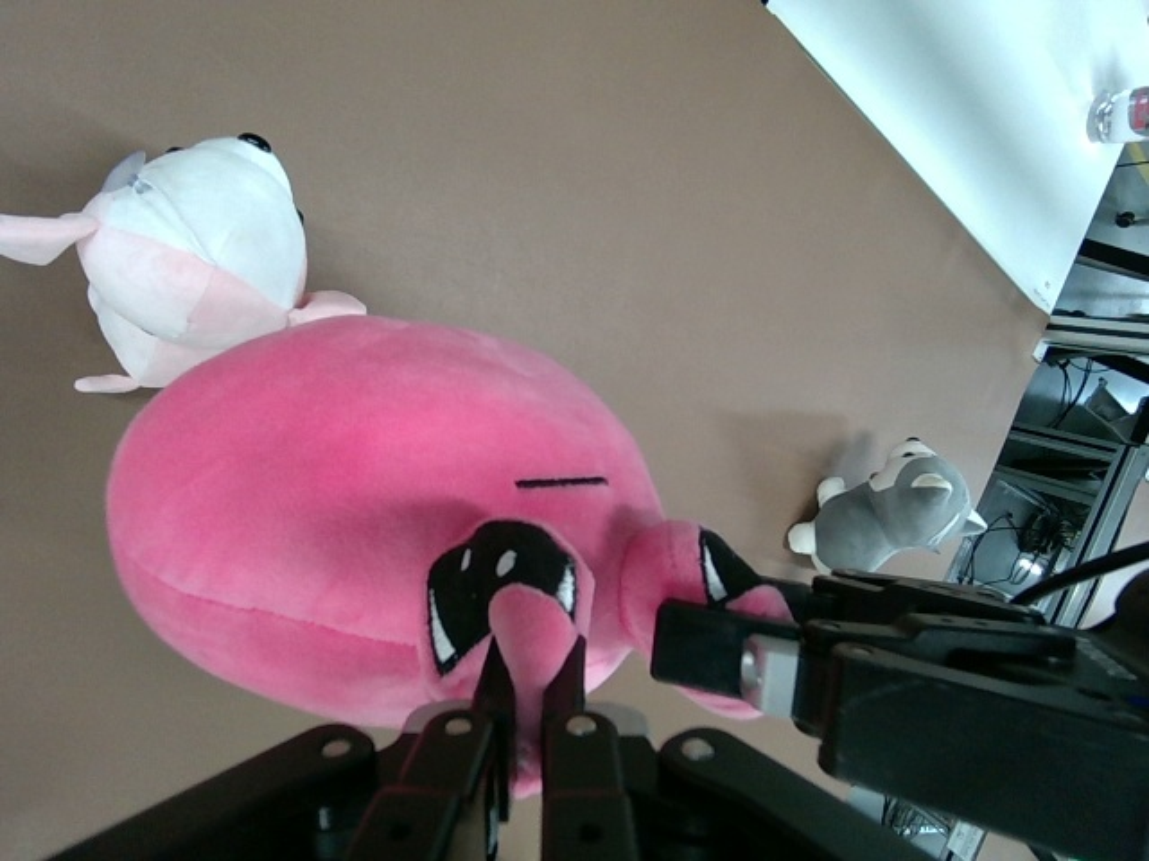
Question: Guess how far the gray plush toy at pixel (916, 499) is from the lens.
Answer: 784 mm.

